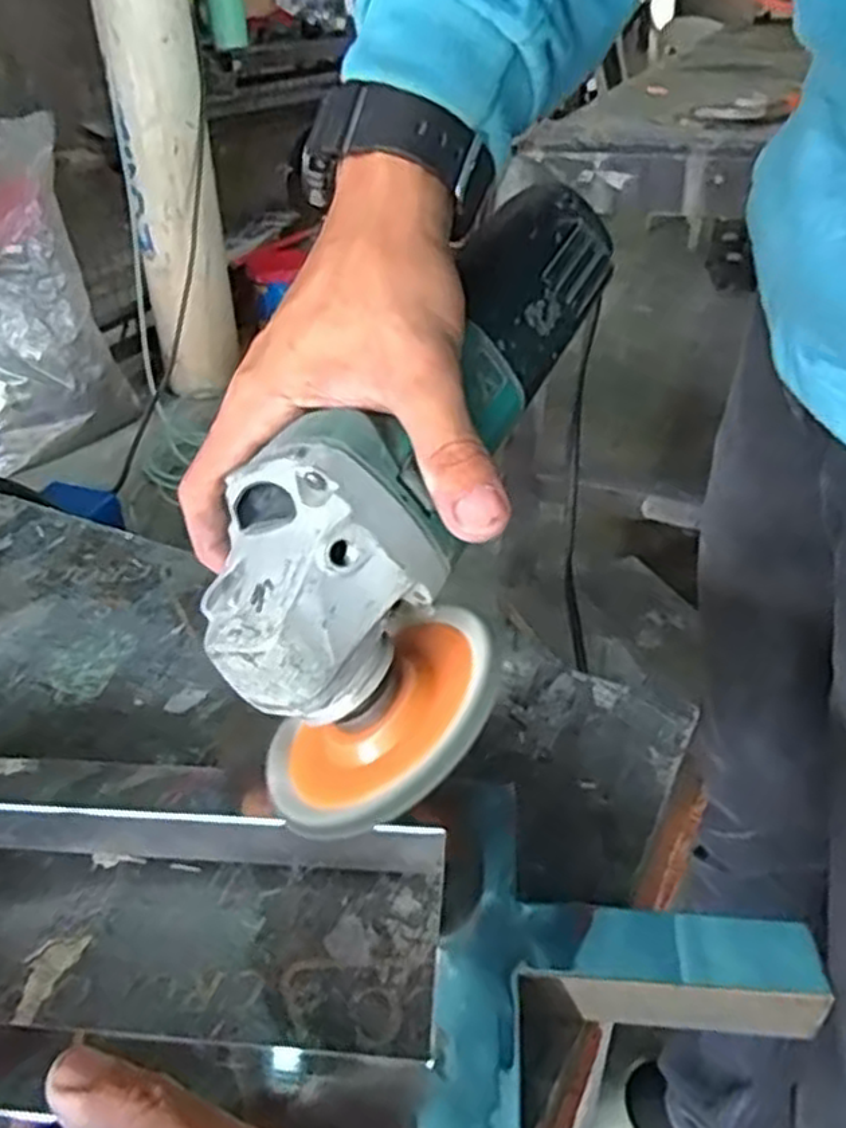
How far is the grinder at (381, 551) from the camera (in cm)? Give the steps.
Edges: (522, 190), (344, 838)
Actual size: about 24.6 cm
Apparent size = sqrt((522 - 344)^2 + (838 - 190)^2) = 672 px
Focal length: about 870 px
Distance = focal length * actual size / apparent size = 870 * 24.6 / 672 = 31.8 cm
